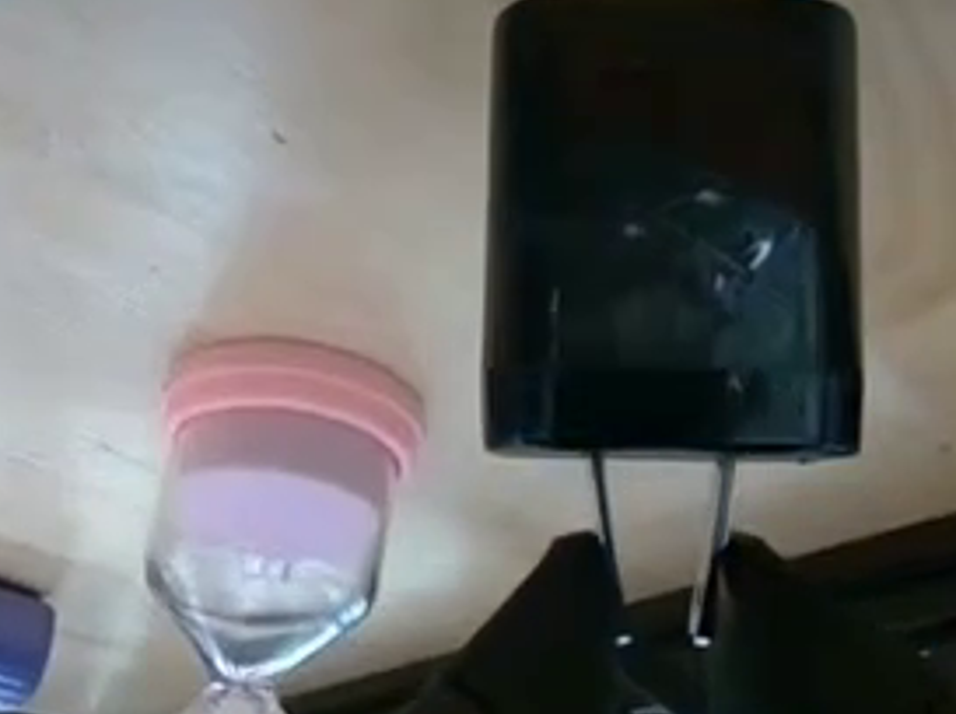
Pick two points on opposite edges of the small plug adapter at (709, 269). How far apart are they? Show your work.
True size ~ 3.3 cm
Edges: (488, 269), (859, 269)
Size in pixels = 859 - 488 = 371 px
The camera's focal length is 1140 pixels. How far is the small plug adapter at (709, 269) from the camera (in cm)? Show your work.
Depth = focal length * true size / size in pixels = 1140 * 3.3 / 371 = 10.1 cm
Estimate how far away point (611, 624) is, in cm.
8.6
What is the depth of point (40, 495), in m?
0.23
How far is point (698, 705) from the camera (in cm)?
25.7
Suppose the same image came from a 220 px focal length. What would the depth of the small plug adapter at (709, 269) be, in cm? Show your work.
Depth = focal length * true size / size in pixels = 220 * 3.3 / 371 = 2.0 cm
